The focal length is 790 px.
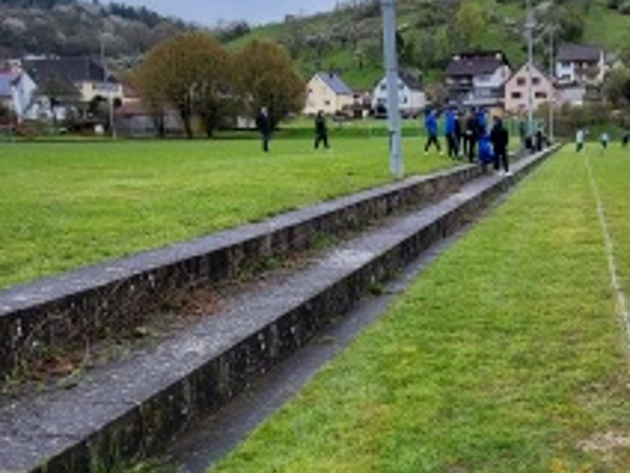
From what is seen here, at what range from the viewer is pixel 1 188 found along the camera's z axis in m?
16.8

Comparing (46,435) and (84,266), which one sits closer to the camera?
(46,435)

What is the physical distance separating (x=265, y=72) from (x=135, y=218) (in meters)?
56.9

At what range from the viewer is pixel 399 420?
436cm

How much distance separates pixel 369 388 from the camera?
506 centimetres

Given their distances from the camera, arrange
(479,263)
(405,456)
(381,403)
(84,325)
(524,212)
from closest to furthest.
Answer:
1. (405,456)
2. (381,403)
3. (84,325)
4. (479,263)
5. (524,212)

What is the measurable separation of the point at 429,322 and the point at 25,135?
74262 mm

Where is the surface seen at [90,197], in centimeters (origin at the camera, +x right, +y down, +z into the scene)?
(-339, -58, 1417)

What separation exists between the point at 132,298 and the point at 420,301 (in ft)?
8.83

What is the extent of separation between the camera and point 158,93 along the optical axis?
6518 centimetres

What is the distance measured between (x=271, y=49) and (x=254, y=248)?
203 feet

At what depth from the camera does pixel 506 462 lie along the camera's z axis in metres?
3.65

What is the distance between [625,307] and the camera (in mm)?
6576

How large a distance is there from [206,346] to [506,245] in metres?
6.66

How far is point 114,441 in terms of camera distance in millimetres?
3955

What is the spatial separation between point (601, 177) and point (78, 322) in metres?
21.5

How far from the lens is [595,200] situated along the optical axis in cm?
1654

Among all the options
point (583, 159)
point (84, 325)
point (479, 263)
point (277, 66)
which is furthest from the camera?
point (277, 66)

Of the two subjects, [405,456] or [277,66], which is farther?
[277,66]

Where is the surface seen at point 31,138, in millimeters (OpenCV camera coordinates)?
(-21273, -7572, 71498)

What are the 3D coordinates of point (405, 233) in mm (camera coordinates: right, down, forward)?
(1247, -37, 10613)

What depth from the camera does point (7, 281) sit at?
22.5ft

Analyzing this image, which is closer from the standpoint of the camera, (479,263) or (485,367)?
(485,367)
